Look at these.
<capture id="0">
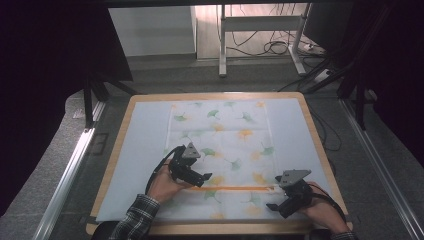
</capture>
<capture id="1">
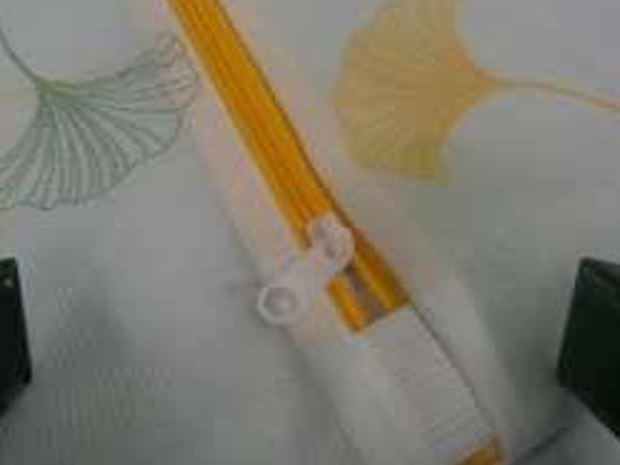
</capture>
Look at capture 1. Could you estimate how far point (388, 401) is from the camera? Estimated at 9.2 centimetres.
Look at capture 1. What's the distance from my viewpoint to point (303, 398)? 8.8 centimetres, roughly.
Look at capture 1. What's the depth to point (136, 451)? It's 8.2 centimetres away.
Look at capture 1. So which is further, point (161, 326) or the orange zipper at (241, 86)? Farther: the orange zipper at (241, 86)
